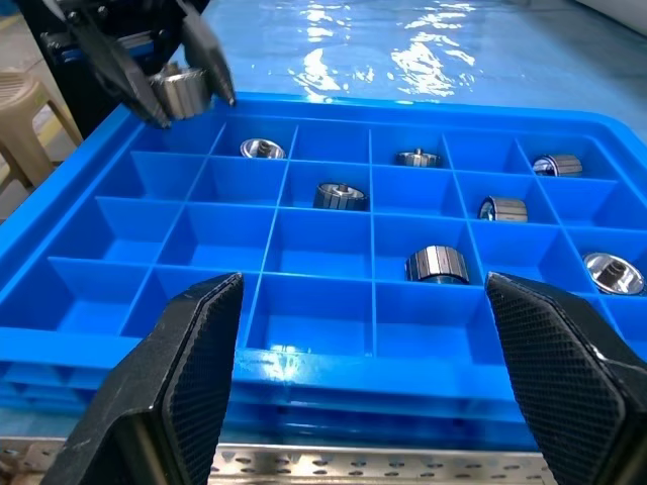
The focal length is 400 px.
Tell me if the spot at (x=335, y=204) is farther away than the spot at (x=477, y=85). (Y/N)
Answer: N
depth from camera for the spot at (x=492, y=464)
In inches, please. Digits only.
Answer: 6.0
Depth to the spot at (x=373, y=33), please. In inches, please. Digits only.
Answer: 23.3
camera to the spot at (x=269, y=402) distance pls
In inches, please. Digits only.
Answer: 5.9
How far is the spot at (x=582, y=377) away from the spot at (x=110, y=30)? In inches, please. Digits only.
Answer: 10.3
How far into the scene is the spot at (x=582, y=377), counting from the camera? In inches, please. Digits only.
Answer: 2.6
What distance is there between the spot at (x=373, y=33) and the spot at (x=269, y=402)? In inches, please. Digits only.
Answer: 23.1
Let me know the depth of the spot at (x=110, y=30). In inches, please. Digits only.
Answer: 8.6
